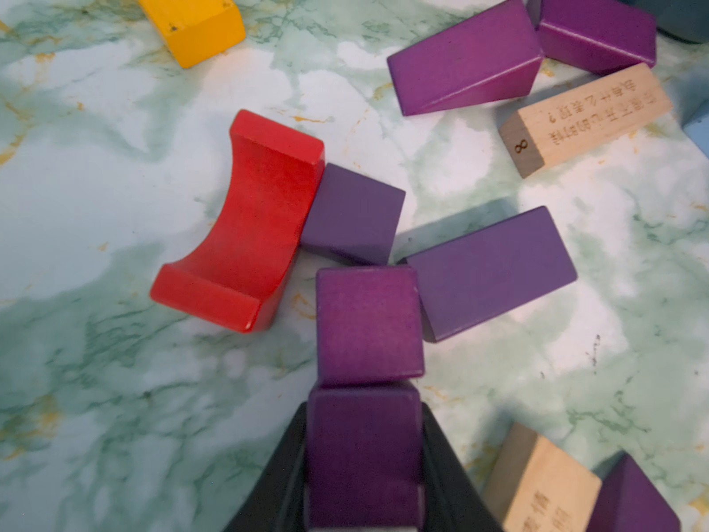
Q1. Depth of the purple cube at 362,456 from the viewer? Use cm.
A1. 8.0 cm

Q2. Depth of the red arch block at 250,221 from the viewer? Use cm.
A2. 10.0 cm

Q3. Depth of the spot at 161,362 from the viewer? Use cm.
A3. 10.3 cm

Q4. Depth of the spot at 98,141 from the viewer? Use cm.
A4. 11.1 cm

